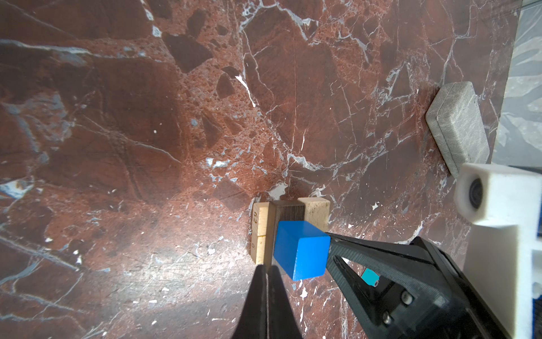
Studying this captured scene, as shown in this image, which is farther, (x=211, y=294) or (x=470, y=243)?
(x=211, y=294)

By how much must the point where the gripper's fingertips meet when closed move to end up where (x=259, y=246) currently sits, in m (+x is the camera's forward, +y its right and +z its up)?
(0.076, -0.008, -0.014)

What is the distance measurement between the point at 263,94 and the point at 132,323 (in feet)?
0.66

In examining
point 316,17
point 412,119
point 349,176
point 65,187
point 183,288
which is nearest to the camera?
point 65,187

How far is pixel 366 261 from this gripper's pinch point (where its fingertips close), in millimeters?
85

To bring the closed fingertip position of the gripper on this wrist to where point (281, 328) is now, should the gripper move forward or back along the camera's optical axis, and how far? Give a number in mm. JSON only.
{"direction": "back", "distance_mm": 34}

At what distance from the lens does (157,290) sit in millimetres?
150

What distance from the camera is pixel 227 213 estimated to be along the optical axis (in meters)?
0.17

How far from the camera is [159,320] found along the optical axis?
154 mm

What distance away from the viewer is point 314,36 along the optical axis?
185 mm

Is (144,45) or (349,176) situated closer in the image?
(144,45)

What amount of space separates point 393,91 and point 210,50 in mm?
231

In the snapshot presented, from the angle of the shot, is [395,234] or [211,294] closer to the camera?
[211,294]

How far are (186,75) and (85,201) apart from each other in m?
0.10

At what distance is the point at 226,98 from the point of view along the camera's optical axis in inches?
6.10

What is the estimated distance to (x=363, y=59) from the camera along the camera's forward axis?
21.7cm

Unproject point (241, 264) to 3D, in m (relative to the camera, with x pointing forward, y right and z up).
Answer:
(0.180, -0.027, -0.084)

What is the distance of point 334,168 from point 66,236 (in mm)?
231

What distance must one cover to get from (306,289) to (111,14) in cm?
28.2

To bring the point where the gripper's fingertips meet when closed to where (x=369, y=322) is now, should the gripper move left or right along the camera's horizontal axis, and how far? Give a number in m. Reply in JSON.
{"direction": "right", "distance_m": 0.073}

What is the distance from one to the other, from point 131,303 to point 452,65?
500 mm

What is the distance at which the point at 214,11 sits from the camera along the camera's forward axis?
0.14m

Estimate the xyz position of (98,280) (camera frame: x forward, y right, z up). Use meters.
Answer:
(0.132, -0.119, -0.072)

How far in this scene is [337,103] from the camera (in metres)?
0.21

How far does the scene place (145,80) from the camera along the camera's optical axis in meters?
0.13

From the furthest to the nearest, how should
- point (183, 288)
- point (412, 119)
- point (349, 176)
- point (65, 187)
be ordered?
point (412, 119)
point (349, 176)
point (183, 288)
point (65, 187)

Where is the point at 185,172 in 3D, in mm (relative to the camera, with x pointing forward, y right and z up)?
(148, -66, -3)
